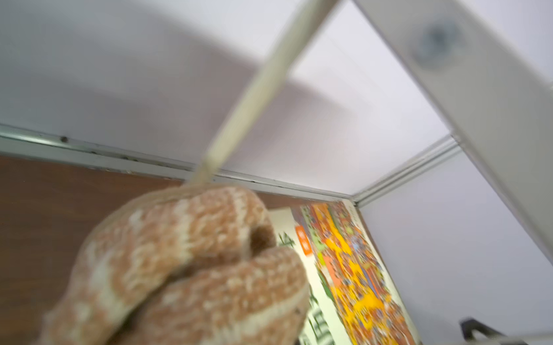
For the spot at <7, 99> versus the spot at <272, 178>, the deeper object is the spot at <272, 178>.
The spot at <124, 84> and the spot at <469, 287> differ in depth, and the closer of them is the spot at <124, 84>.
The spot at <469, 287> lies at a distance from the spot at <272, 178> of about 64.6 centimeters.
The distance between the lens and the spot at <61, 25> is 18.9 centimeters.
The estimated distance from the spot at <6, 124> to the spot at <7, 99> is 4.5 centimeters.
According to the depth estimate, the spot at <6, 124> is 24.4 centimeters from the camera.
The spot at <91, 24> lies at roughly 19.8 centimeters from the camera.
